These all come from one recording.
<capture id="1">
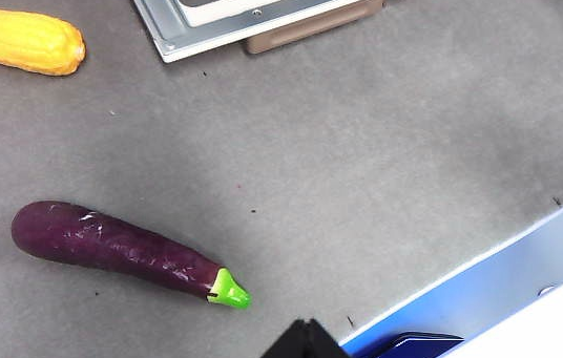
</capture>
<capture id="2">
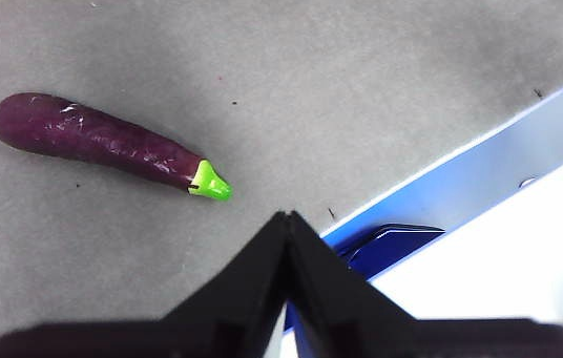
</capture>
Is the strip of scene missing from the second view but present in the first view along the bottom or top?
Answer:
top
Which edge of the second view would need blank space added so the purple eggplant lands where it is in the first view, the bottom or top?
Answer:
top
